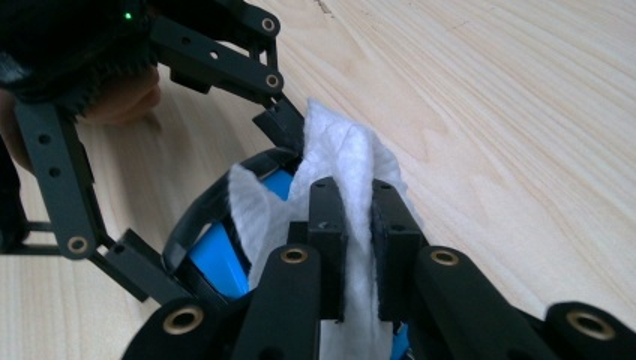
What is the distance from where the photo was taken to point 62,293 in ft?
0.481

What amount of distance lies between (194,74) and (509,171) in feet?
0.495

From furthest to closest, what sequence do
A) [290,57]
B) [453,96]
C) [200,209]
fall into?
[290,57], [453,96], [200,209]

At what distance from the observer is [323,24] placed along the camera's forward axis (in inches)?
9.42

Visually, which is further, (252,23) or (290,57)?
(290,57)

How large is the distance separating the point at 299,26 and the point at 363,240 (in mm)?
207

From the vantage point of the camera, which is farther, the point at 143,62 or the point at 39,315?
the point at 39,315

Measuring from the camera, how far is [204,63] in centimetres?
11.7

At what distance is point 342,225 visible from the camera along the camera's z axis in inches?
2.82

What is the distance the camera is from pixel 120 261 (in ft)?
0.352

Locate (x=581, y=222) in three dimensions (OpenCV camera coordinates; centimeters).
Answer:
(11.7, 1.9, 14.4)

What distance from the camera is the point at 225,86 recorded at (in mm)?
129

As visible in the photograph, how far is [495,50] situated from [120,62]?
0.691 ft

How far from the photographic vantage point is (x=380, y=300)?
0.246ft

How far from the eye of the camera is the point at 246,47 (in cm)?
13.7

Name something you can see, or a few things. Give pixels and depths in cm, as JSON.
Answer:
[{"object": "white wipe", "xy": [338, 161], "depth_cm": 8.6}]

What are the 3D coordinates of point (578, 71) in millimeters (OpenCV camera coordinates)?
(154, -64, 192)

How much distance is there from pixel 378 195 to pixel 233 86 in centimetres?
7.7
